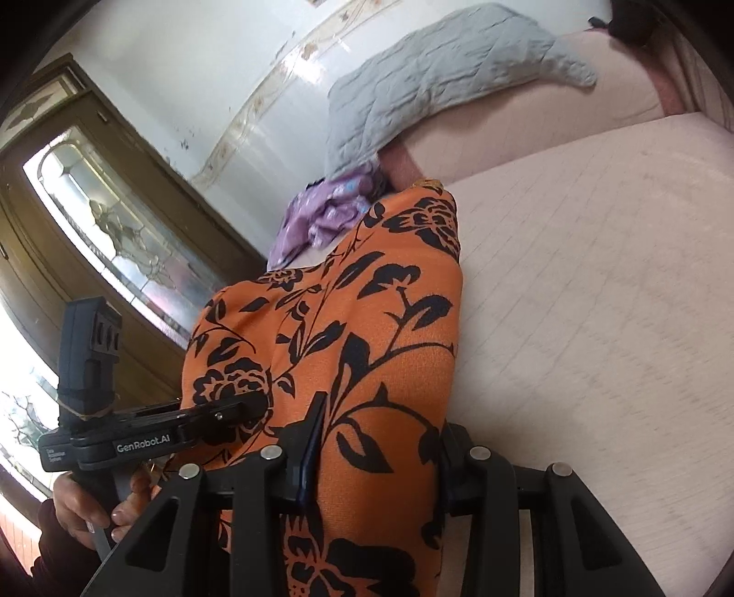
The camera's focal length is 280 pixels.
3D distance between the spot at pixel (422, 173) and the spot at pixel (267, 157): 742 mm
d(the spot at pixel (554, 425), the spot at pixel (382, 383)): 154 mm
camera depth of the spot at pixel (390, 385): 87 mm
